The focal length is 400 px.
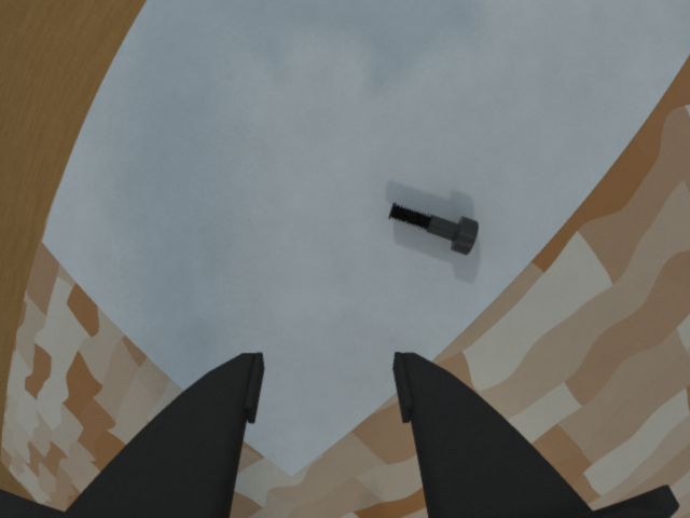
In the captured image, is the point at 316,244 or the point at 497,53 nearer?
the point at 497,53

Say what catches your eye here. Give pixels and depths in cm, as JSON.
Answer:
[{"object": "bolt", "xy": [441, 227], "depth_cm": 16.0}]

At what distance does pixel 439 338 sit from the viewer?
18.5 centimetres

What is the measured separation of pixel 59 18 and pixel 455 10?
1.359m

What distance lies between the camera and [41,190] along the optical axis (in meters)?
1.045

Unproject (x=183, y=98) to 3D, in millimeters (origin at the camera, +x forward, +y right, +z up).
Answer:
(180, -81, 81)

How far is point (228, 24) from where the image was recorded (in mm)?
165

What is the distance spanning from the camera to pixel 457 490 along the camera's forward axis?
6.0cm

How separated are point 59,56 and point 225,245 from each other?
125.1 centimetres

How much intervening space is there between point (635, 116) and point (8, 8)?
1810 millimetres

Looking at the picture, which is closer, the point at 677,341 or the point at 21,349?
the point at 677,341

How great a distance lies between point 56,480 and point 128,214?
0.379 metres

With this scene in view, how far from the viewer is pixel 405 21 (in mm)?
150

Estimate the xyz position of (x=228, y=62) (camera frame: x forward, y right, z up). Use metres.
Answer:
(0.170, -0.055, 0.095)

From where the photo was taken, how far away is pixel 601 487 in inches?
7.41

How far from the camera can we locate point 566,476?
191 mm

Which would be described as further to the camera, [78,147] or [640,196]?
[78,147]

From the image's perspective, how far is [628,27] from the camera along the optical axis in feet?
0.418
